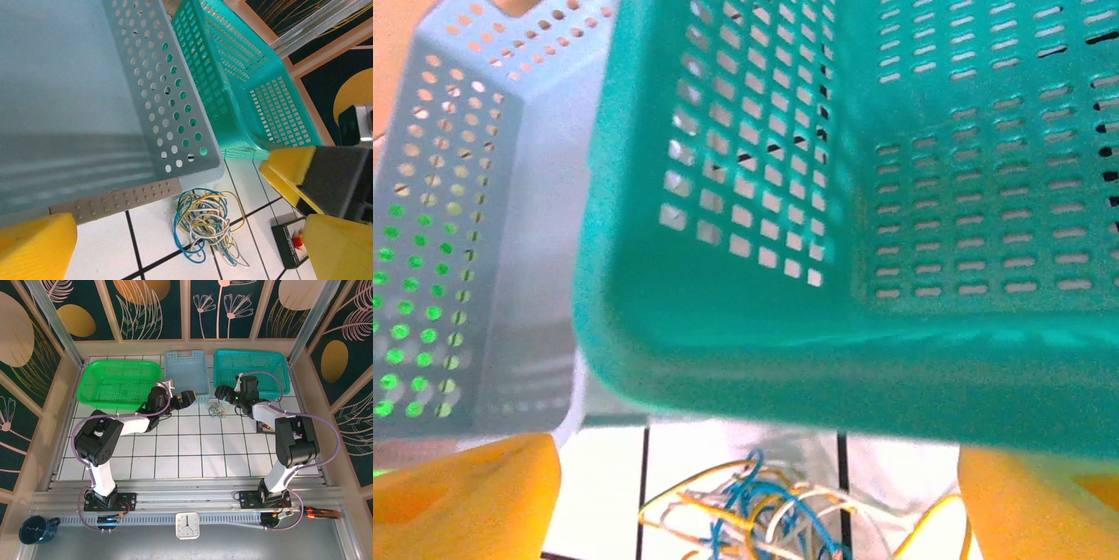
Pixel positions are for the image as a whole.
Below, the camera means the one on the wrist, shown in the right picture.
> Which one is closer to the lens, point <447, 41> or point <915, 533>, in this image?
point <915, 533>
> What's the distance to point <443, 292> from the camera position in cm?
29.8
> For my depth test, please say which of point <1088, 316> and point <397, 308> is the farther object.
point <397, 308>
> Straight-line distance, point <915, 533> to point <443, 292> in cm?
30.3
